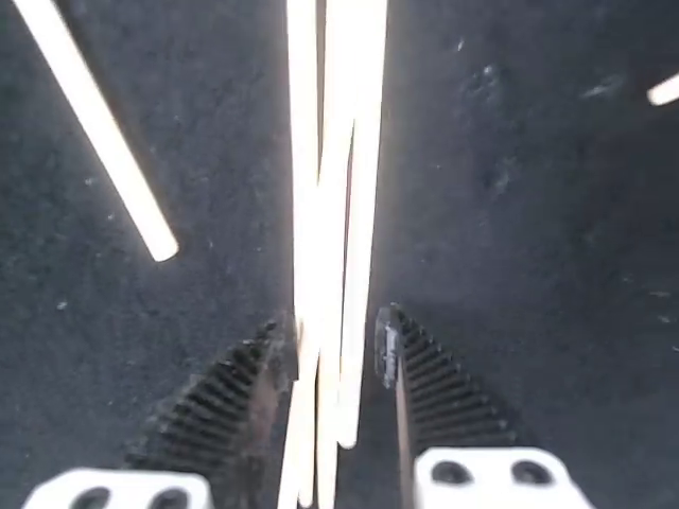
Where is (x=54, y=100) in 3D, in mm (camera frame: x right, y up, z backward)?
(-67, 36, -116)

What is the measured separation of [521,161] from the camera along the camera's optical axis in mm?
127

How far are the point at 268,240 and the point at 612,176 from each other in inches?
3.71

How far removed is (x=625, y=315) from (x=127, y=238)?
14.6 cm

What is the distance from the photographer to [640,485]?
17.2 centimetres

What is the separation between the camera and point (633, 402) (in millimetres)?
158

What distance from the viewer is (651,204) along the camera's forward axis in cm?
13.3

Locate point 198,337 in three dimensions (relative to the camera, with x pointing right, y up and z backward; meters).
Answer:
(-0.039, -0.026, -0.141)

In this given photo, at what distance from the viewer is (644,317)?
5.76 inches

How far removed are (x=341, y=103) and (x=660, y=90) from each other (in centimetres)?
8.2

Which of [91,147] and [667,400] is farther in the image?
[667,400]

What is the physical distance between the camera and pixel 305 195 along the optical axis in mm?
124

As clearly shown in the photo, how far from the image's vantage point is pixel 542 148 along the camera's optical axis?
4.96 inches

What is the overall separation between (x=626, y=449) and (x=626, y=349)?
4.2 centimetres

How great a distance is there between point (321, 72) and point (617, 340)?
120 millimetres

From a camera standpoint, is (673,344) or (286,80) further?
(673,344)

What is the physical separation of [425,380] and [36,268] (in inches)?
4.19

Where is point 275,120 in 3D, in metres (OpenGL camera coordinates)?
(-0.015, 0.032, -0.120)

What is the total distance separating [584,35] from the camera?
11.7 centimetres

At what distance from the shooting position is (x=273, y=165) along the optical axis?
0.407 ft

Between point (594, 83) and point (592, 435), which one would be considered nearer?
point (594, 83)
